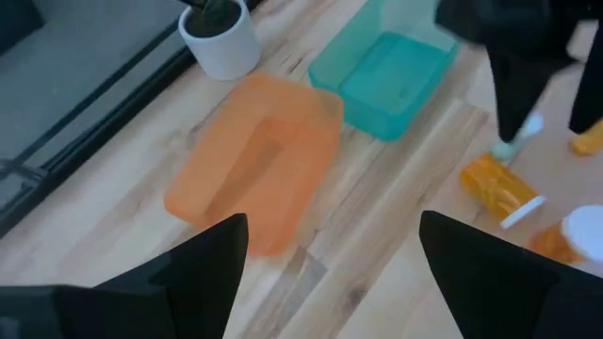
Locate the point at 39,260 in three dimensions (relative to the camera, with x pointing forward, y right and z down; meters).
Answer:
(0.383, -0.337, 0.112)

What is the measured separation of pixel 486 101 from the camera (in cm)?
37.3

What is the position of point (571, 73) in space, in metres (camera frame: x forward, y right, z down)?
(0.370, 0.327, -0.121)

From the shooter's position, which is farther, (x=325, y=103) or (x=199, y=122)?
(x=199, y=122)

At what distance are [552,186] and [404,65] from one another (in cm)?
22.6

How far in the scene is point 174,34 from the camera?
0.499 m

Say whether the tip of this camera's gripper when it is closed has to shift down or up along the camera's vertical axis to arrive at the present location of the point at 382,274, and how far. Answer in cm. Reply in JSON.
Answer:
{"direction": "down", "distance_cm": 8.5}

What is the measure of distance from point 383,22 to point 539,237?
0.332 metres

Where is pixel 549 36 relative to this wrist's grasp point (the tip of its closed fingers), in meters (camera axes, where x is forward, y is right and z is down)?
(0.037, 0.109, -0.085)

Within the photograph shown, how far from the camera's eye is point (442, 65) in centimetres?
34.2

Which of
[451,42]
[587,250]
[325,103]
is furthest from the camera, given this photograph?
[451,42]

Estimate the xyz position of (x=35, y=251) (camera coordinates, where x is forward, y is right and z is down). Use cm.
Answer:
(39.0, -34.7, 10.3)

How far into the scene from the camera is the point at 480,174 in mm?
309

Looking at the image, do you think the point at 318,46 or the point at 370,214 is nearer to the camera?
the point at 370,214

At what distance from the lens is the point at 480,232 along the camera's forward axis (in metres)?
0.086

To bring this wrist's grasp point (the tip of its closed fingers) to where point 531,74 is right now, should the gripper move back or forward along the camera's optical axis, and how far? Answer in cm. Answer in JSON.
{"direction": "forward", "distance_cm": 7.7}

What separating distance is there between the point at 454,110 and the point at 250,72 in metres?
0.288

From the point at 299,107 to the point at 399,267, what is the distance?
0.216 metres

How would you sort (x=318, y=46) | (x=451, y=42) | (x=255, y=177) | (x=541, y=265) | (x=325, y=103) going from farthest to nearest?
(x=318, y=46) → (x=451, y=42) → (x=255, y=177) → (x=325, y=103) → (x=541, y=265)

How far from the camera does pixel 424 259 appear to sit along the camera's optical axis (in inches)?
12.18

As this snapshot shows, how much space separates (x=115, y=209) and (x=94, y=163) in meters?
0.091

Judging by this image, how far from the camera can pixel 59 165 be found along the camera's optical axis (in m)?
0.422

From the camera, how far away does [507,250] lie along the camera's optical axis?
0.072 metres

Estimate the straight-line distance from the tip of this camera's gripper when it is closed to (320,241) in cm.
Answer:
23.2

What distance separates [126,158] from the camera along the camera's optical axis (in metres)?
0.428

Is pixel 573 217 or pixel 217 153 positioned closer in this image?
pixel 573 217

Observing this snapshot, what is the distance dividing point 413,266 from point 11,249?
503 mm
